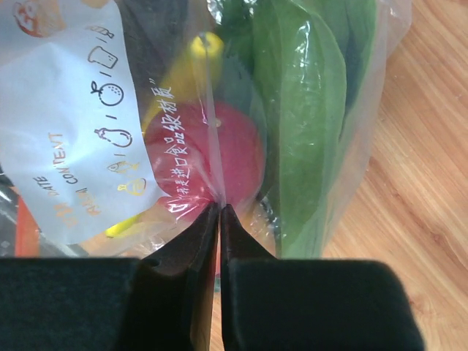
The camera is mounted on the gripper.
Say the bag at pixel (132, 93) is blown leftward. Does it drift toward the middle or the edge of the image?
the edge
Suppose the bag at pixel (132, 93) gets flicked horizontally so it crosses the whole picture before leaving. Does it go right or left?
right
